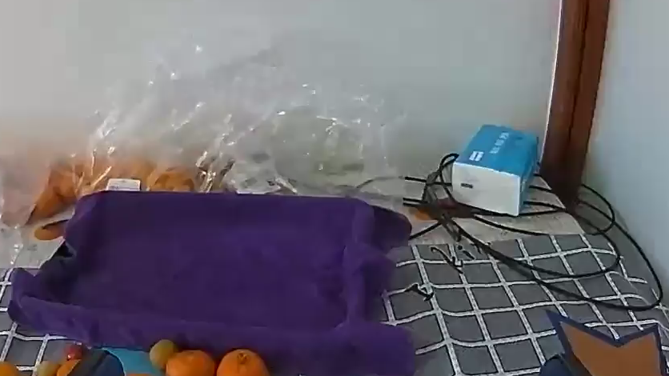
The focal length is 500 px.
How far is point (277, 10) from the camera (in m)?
0.61
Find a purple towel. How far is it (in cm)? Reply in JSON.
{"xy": [283, 278], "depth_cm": 49.4}
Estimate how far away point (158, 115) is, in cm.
62.6
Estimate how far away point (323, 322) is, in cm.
44.0
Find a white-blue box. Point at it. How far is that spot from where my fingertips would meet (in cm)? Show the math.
Where the fingertips would meet: at (334, 351), depth ≈ 12.9 cm
White-blue box: at (492, 170), depth ≈ 56.8 cm
Forward = object depth − fingertip depth = 56.8 − 12.9 = 43.9 cm
Right of the fingertips ≈ 19.3 cm
Down from the fingertips ≈ -9.0 cm
Total distance = √(forward² + right² + down²) = √(43.9² + 19.3² + (-9.0)²) = 48.8 cm
